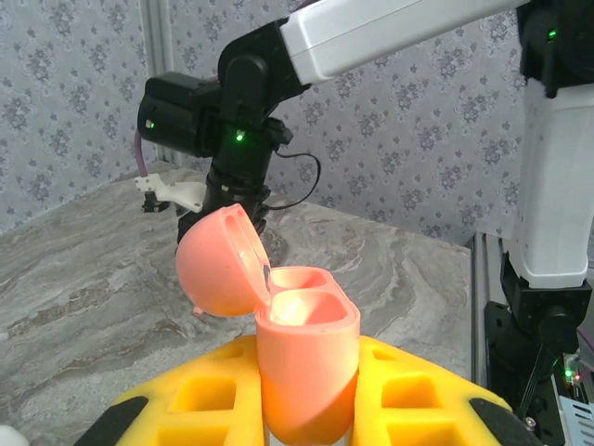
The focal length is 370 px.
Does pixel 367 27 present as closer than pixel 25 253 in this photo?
Yes

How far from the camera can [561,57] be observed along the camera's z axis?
249 millimetres

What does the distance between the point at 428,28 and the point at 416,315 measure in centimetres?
37.0

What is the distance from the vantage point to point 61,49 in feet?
2.00

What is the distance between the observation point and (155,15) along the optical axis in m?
0.74

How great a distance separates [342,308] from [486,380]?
0.44 m

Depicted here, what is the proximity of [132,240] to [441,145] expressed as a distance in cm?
56.7

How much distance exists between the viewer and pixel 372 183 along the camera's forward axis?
0.76 metres

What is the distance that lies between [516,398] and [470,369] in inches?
2.19

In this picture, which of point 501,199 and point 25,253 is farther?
point 501,199

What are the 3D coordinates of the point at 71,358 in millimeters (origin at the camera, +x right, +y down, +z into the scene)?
(-255, 149, 400)

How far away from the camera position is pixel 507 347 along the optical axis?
43.1 cm

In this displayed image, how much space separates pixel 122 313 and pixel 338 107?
1.706 ft

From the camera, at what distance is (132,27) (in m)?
0.73

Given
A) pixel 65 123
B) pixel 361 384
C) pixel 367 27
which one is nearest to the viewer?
pixel 361 384

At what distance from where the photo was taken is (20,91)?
569 millimetres

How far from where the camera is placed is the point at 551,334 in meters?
0.36

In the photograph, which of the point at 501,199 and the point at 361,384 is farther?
the point at 501,199

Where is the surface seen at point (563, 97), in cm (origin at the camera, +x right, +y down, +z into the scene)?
(19.7, -9.5, 27.1)

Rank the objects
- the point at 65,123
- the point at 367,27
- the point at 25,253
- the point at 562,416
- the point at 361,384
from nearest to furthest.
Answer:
1. the point at 361,384
2. the point at 367,27
3. the point at 562,416
4. the point at 25,253
5. the point at 65,123

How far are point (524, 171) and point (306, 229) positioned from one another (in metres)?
0.40

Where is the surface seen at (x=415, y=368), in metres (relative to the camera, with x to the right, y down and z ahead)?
(0.022, 0.029, 0.072)

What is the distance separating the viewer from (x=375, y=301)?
525 millimetres
